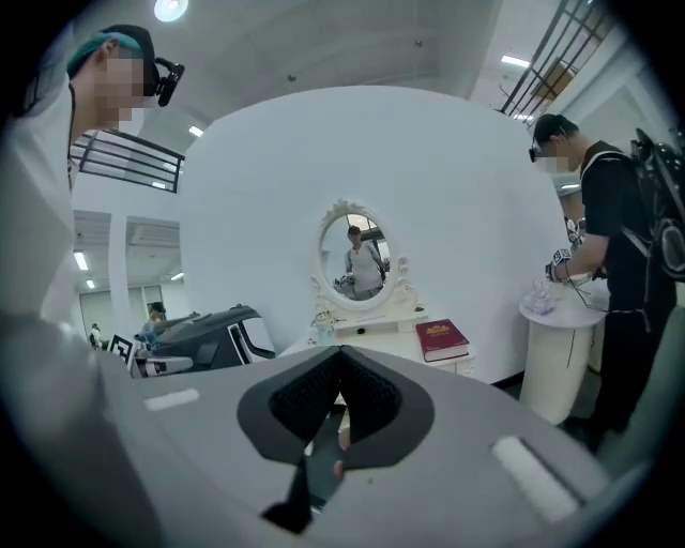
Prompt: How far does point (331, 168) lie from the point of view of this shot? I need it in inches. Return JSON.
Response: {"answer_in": 39.5}

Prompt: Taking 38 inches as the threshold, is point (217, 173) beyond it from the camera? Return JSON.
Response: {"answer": true}

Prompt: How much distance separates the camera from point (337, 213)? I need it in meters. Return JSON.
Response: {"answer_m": 1.000}

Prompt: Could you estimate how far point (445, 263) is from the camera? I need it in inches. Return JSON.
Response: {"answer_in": 33.7}

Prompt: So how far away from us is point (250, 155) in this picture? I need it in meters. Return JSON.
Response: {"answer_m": 1.176}

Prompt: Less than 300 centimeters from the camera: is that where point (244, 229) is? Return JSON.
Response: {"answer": true}

